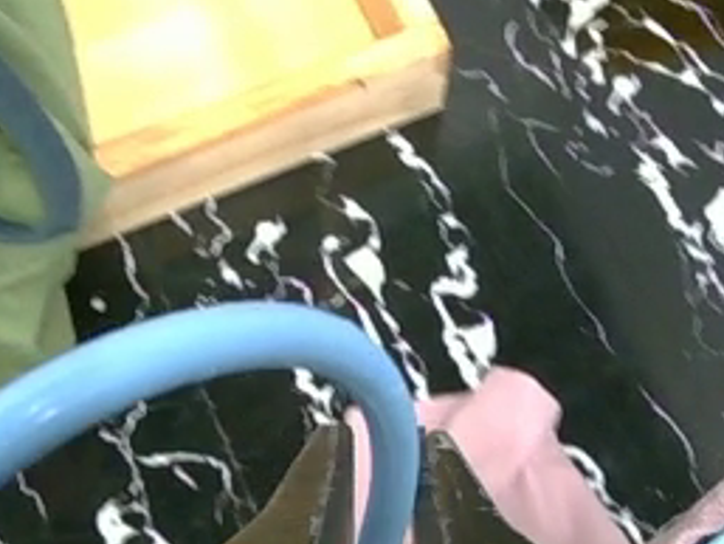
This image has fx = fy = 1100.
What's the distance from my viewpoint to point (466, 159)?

20.8 in

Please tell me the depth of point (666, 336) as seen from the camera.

19.5 in

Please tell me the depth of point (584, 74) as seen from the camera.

21.5 in

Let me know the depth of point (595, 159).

20.8 in

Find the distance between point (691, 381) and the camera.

19.2 in

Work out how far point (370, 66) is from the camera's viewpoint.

19.2 in

